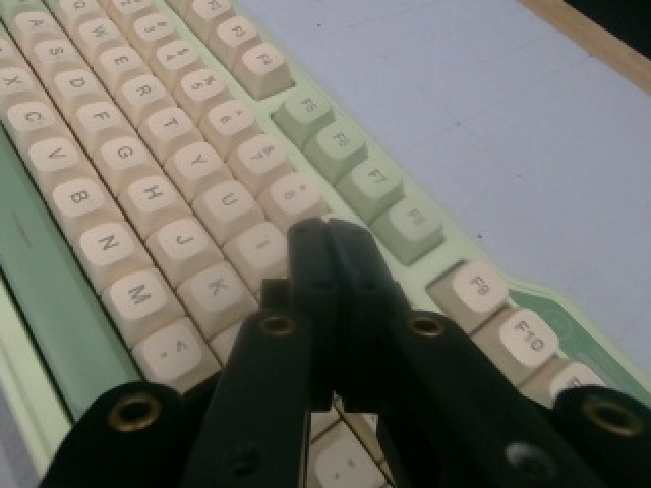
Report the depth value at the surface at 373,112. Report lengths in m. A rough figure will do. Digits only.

0.23

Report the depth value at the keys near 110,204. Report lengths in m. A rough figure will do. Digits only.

0.13

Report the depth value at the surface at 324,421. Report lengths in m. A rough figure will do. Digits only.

0.10

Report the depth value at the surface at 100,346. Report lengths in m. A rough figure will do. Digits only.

0.11

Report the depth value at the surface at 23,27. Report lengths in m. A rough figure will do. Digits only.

0.16

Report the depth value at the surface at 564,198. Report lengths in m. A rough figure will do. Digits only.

0.23

